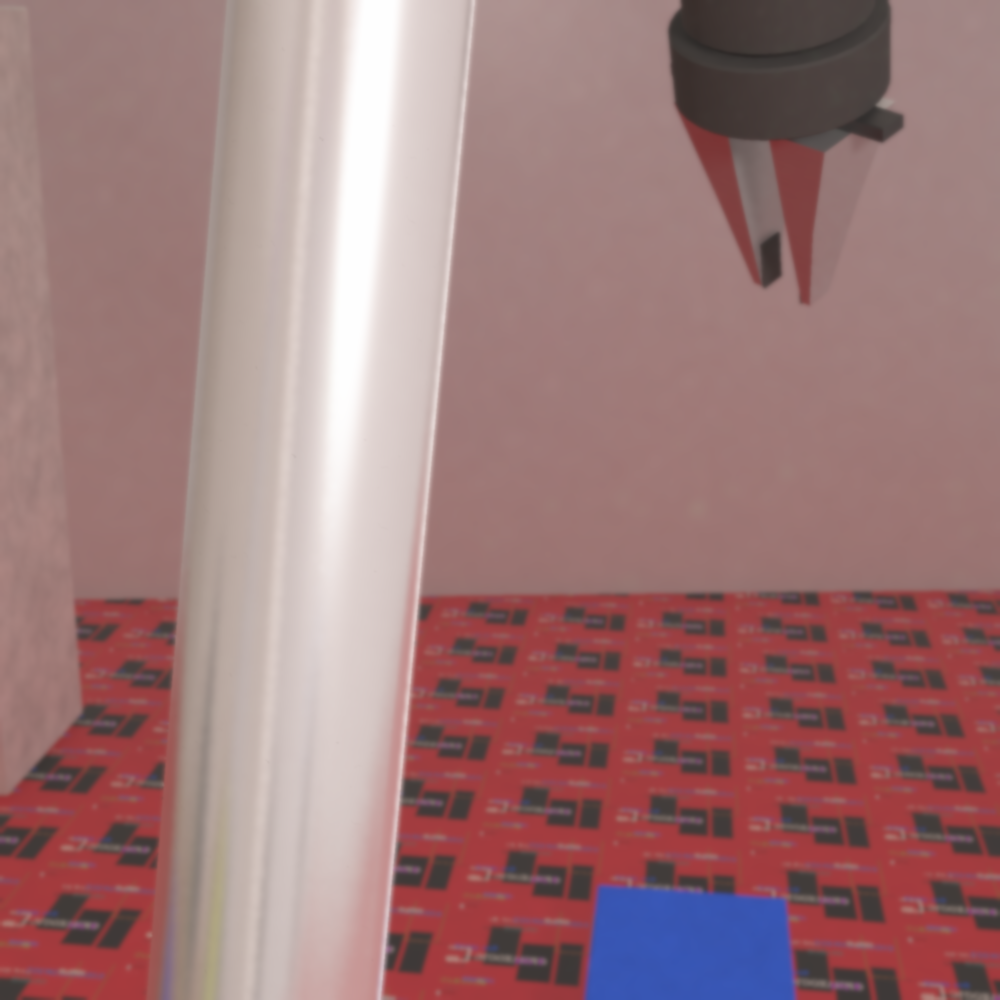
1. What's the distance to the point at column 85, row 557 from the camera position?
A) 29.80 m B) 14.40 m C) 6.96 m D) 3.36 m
D
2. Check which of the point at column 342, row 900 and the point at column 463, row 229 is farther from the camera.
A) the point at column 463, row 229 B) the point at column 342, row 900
A
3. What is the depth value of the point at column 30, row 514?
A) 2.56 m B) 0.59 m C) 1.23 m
A
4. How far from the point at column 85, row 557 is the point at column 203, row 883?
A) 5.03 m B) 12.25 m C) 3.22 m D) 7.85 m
C
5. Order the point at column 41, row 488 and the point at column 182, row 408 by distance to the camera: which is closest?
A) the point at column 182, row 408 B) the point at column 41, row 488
B
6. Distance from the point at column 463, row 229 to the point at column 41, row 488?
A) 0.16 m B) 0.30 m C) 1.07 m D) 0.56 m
C
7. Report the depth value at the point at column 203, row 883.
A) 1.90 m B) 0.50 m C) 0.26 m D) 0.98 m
C
